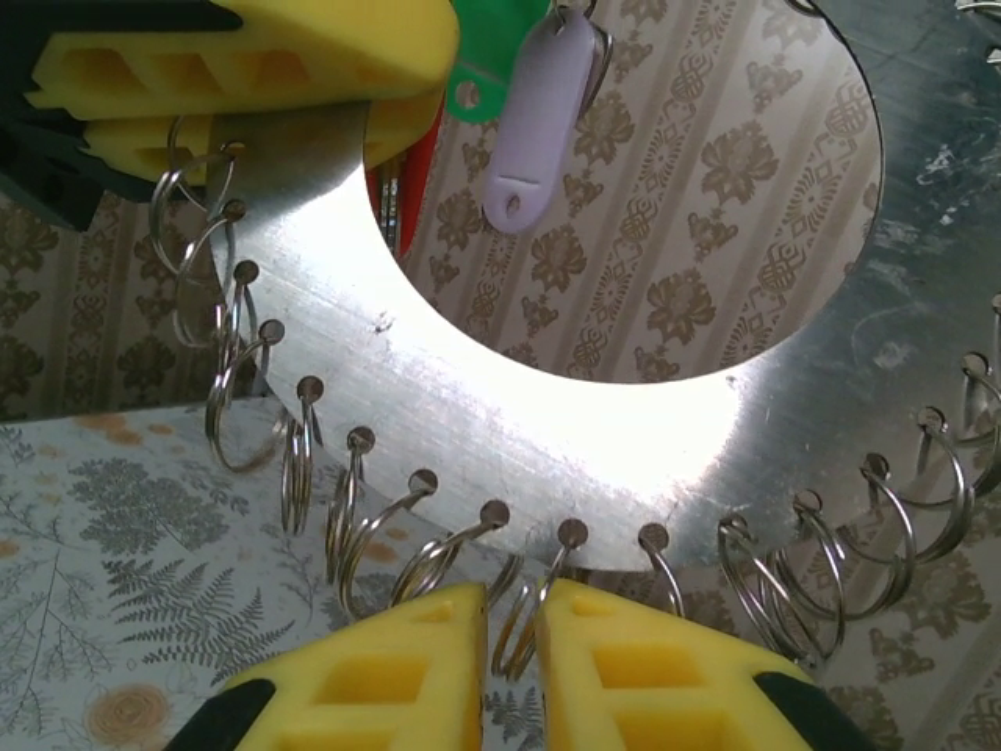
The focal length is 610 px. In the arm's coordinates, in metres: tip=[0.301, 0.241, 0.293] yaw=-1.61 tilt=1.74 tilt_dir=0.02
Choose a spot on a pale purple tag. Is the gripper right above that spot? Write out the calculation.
Pale purple tag: pixel (540, 118)
Going straight down, the gripper lands at: (512, 607)
Gap right in the image ≈ -0.016 m, after correcting for the viewing angle (in raw pixels, the point is right of the landing spot)
Gap up in the image ≈ 0.058 m
Image right, in the arm's axes = (cos(yaw), sin(yaw)) = (cos(-1.61), sin(-1.61)) = (-0.039, -0.999)
Image up, in the arm's axes = (-sin(yaw), cos(yaw)) = (0.999, -0.039)
Move = gap right × image right + gap up × image up = -0.016 × (-0.039, -0.999) + 0.058 × (0.999, -0.039) = (0.059, 0.014) m
Goal = tip + move = (0.301, 0.241) + (0.059, 0.014) = (0.360, 0.255) m
Distance to move = √(0.059² + 0.014²) = 0.061 m
Lined up (within 0.02 m)? 0.061 ≥ 0.02, so no
